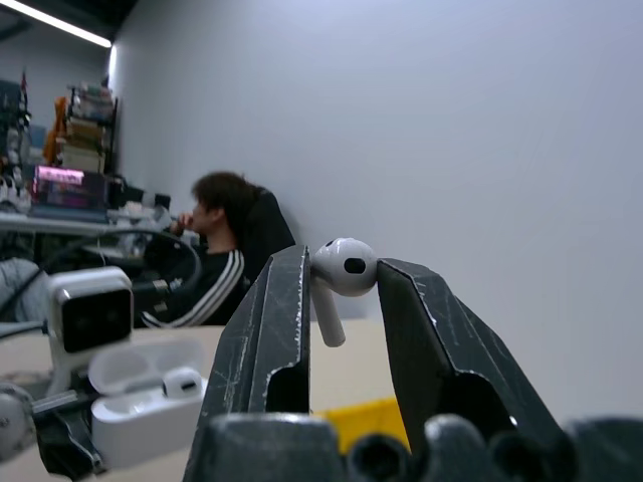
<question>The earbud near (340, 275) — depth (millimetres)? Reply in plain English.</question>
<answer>The range from the camera to the earbud near (340, 275) is 100 millimetres.</answer>
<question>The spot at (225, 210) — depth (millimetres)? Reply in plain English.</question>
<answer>The range from the camera to the spot at (225, 210) is 1256 millimetres.</answer>
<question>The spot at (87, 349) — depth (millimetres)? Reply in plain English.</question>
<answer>The range from the camera to the spot at (87, 349) is 232 millimetres.</answer>
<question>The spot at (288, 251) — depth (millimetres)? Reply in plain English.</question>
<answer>The range from the camera to the spot at (288, 251) is 90 millimetres.</answer>
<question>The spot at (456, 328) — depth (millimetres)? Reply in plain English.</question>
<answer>The range from the camera to the spot at (456, 328) is 66 millimetres.</answer>
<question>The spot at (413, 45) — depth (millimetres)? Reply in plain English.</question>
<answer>The range from the camera to the spot at (413, 45) is 954 millimetres.</answer>
